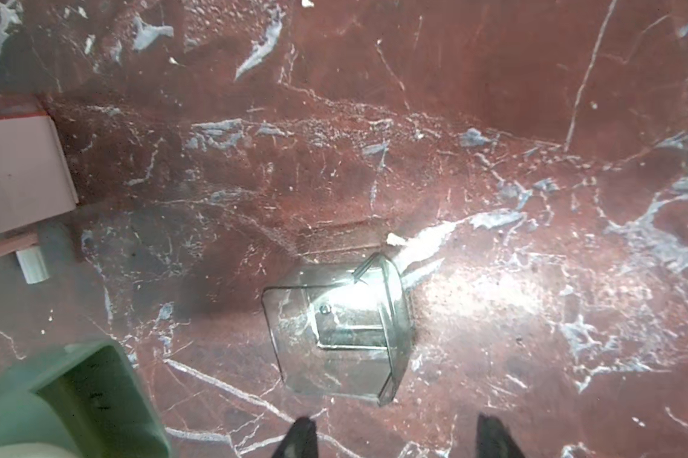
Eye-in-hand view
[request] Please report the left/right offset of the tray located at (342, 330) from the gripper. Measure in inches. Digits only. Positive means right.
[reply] -1.1
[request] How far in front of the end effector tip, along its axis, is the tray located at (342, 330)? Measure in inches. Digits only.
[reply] 3.7
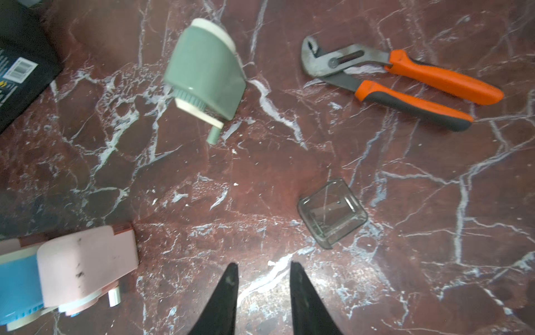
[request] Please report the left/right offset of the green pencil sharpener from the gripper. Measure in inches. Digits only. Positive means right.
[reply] -2.3
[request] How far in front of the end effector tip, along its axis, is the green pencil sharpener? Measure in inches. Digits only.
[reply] 5.1
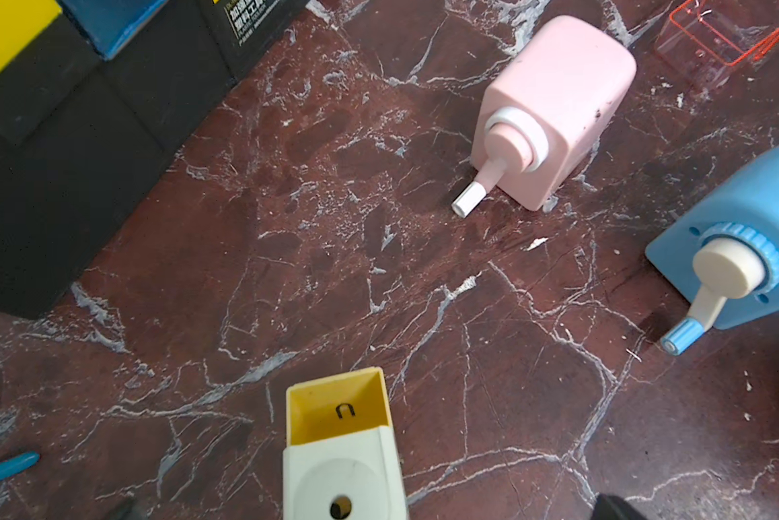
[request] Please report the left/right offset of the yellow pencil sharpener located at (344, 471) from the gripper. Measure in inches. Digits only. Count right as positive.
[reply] -0.4
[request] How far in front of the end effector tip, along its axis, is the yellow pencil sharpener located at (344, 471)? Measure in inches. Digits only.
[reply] 2.3
